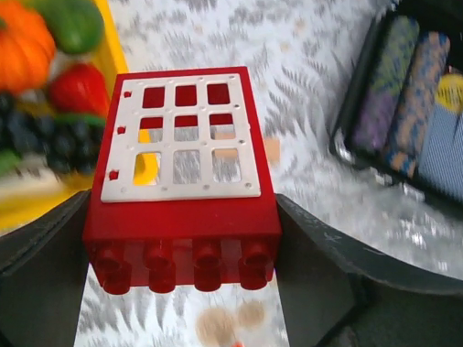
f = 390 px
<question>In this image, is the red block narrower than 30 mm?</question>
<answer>no</answer>
